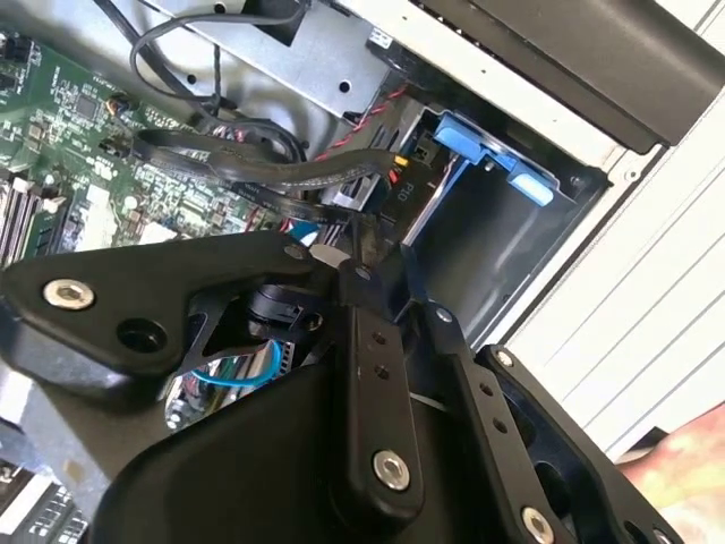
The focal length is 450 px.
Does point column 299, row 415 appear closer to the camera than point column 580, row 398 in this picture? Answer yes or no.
Yes.

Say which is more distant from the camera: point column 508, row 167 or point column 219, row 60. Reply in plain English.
Point column 219, row 60.

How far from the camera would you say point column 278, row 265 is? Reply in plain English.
About 10.5 centimeters from the camera.

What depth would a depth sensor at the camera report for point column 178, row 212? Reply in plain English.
Maybe 31.0 centimeters.

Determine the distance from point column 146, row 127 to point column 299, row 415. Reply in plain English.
roughly 27.4 centimeters

